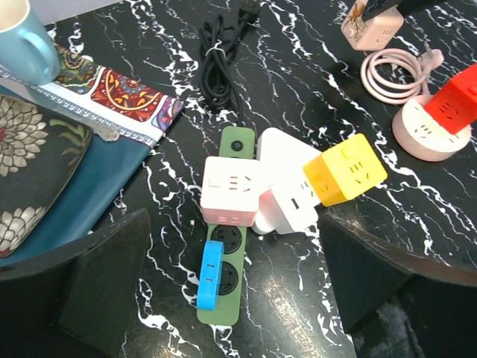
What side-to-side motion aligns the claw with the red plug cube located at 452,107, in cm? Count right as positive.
29.1

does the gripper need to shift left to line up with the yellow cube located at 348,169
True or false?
False

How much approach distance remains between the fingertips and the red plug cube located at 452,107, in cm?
25.0

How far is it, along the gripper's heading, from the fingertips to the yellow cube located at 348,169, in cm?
13.3

